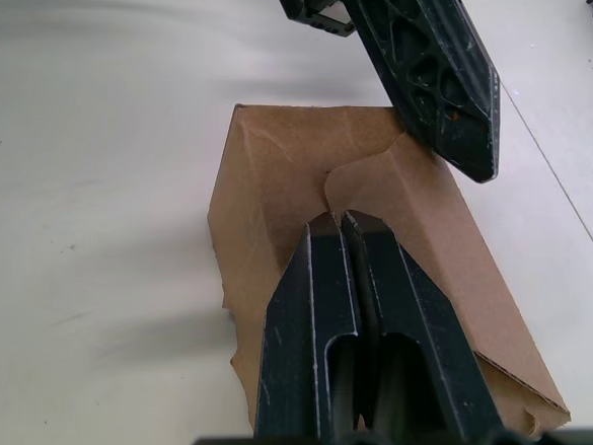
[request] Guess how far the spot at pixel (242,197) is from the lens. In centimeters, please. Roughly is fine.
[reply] 12 cm
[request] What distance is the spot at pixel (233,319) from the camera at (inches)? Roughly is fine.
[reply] 6 in
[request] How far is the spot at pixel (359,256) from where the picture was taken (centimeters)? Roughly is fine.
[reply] 7 cm
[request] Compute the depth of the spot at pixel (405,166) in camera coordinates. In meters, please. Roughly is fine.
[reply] 0.11 m
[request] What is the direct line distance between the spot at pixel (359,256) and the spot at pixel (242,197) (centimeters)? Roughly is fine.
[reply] 6 cm
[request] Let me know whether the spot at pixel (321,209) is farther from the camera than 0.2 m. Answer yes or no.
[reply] No
